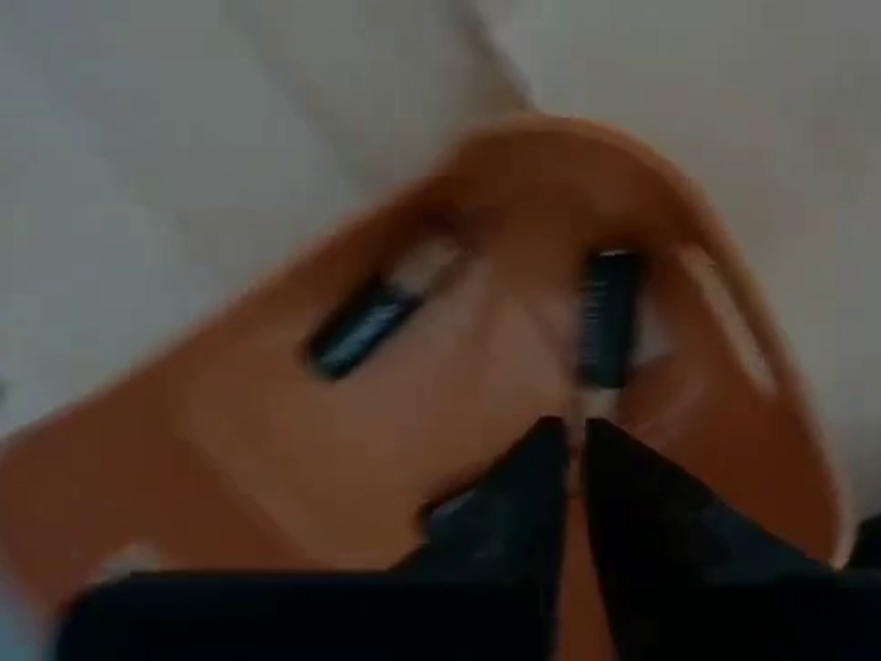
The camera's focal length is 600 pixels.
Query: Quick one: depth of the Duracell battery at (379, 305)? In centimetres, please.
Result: 13.9 centimetres
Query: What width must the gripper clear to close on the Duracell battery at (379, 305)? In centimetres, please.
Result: 1.3 centimetres
